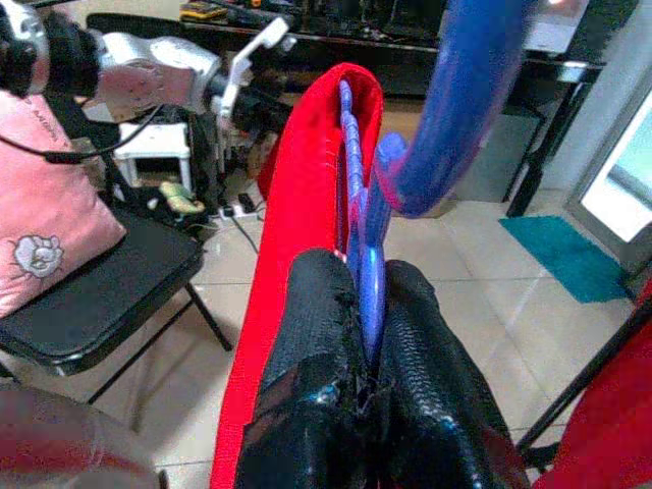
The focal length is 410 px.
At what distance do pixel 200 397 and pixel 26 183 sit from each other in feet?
1.934

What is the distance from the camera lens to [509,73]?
68mm

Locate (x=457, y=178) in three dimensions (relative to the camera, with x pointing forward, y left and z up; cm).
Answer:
(6.5, -2.1, 0.9)

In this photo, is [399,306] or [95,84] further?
[95,84]

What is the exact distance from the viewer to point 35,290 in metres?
0.715

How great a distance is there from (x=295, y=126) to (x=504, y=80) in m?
0.118

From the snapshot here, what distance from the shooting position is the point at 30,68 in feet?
1.035

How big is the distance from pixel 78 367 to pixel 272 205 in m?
0.656

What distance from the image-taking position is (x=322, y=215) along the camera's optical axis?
0.143 m

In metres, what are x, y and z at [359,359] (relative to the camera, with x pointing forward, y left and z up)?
(0.062, -0.005, -0.018)

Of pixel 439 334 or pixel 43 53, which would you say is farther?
pixel 43 53

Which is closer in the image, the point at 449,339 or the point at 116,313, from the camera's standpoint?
the point at 449,339

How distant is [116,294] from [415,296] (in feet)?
2.589

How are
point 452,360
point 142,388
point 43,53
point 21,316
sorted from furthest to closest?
point 142,388 → point 21,316 → point 43,53 → point 452,360

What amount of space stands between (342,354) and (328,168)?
10.6 centimetres

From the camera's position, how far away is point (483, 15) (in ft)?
0.220

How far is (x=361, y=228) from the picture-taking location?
0.278ft

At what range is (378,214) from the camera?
0.257 ft

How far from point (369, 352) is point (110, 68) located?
379 mm

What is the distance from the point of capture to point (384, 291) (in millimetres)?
76

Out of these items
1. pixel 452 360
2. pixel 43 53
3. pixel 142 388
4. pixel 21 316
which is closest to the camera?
pixel 452 360

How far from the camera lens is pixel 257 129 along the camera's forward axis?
15.79 inches

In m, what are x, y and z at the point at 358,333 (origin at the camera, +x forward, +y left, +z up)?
(0.066, -0.005, -0.015)
